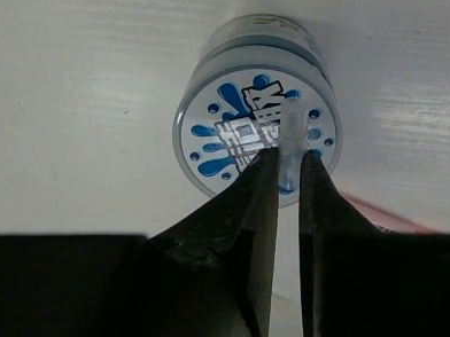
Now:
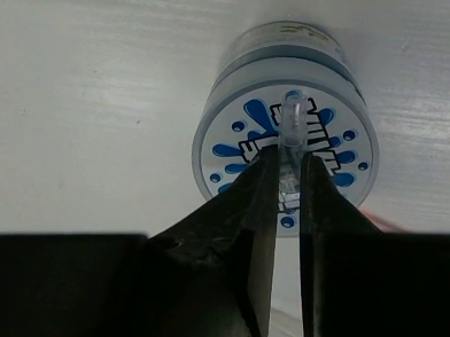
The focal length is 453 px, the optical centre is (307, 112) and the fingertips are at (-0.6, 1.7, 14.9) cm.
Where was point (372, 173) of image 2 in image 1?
[337, 149]
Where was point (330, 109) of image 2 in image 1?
[295, 90]
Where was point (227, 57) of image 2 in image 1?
[205, 48]
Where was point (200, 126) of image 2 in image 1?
[179, 109]
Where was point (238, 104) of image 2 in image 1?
[212, 88]
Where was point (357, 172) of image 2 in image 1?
[323, 148]
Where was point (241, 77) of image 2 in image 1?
[216, 63]
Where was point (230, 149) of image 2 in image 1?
[206, 130]
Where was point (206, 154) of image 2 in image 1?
[185, 134]
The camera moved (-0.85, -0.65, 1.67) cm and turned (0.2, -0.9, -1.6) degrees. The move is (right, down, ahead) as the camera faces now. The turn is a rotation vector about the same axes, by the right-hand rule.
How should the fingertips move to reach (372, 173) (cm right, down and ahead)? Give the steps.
In image 1: (337, 149)
Lens distortion: small
With the camera's turn undone = (337, 149) rotated by (-0.2, 0.9, 1.6) degrees = (343, 152)
Disparity in x = 343 - 372 = -29 px
Pixels from centre = 343 - 307 = 36 px
Depth = (focal length × move right - pixels from centre × move ahead) / disparity = (453 × (-0.85) - 36 × 1.67) / (-29) = (-385.05 - 60.12) / (-29) = -445.17 / (-29) = 15.4 cm
Right of the camera = (x - centre x) × depth / focal length = (372 - 307) × 15.4 / 453 = 2.2 cm
Down from the camera = (y - centre y) × depth / focal length = (173 - 112) × 15.4 / 453 = 2.1 cm
From the fingertips = (right, down, depth) - fingertips = (2.2, 2.1, 15.4) - (-0.6, 1.7, 14.9) = (2.8, 0.4, 0.5) cm
Would the fingertips close on that exact spot? maybe
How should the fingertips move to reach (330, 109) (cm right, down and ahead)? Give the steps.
In image 1: (295, 90)
Lens distortion: small
With the camera's turn undone = (295, 90) rotated by (-0.2, 0.9, 1.6) degrees = (303, 91)
Disparity in x = 303 - 330 = -27 px
Pixels from centre = 303 - 307 = -4 px
Depth = (focal length × move right - pixels from centre × move ahead) / disparity = (453 × (-0.85) - (-4) × 1.67) / (-27) = (-385.05 - (-6.68)) / (-27) = -378.37 / (-27) = 14.0 cm
Right of the camera = (x - centre x) × depth / focal length = (330 - 307) × 14.0 / 453 = 0.7 cm
Down from the camera = (y - centre y) × depth / focal length = (109 - 112) × 14.0 / 453 = -0.1 cm
From the fingertips = (right, down, depth) - fingertips = (0.7, -0.1, 14.0) - (-0.6, 1.7, 14.9) = (1.3, -1.8, -0.9) cm
Would the fingertips close on that exact spot? no
